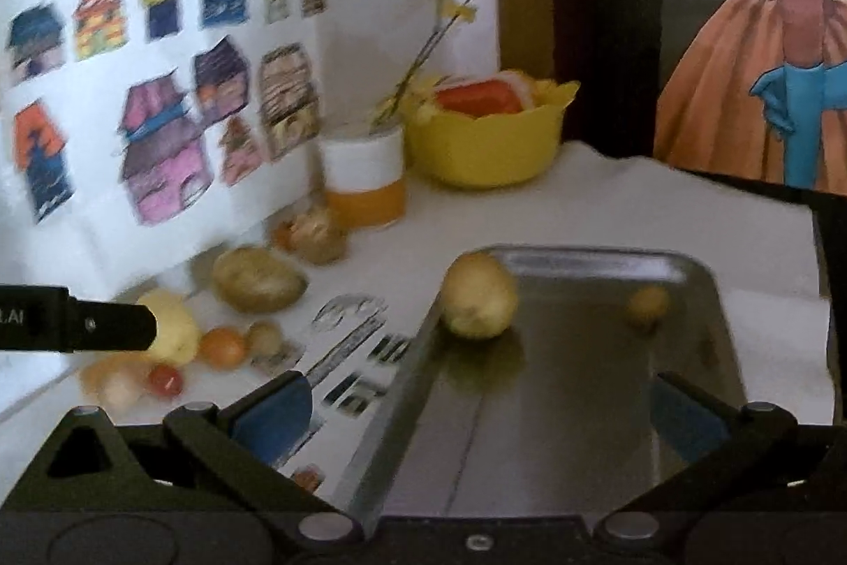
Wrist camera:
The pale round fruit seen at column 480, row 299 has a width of 4.9 cm.
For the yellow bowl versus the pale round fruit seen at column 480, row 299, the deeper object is the yellow bowl.
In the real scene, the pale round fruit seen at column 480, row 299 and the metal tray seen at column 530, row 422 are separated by 8.3 cm, point to point.
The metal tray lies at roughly 28.4 cm from the camera.
